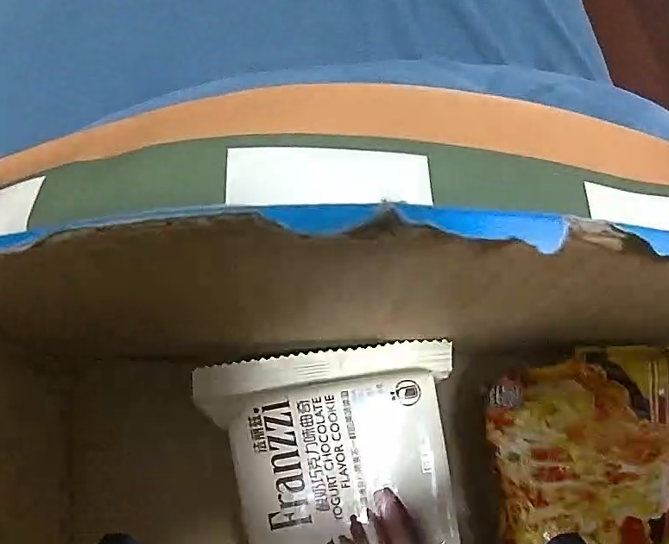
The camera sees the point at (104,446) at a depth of 0.16 meters.
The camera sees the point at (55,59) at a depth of 0.57 meters.
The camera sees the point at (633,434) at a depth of 0.14 meters.
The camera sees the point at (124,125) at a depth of 0.22 meters.
